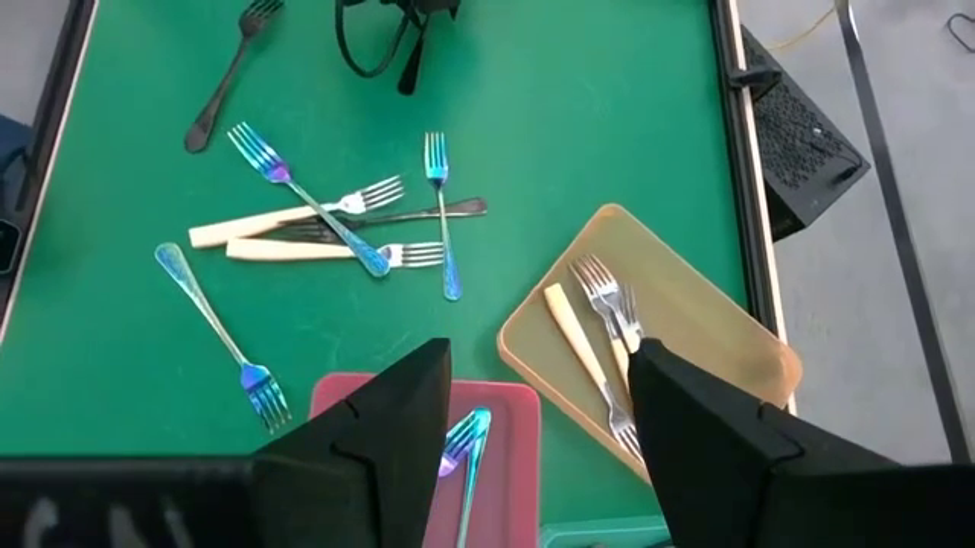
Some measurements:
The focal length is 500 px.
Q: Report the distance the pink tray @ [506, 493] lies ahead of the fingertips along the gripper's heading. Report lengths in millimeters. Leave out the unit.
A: 259
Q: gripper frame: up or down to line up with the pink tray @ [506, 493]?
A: down
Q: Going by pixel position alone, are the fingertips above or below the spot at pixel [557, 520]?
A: above
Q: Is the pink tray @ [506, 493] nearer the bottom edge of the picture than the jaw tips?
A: yes
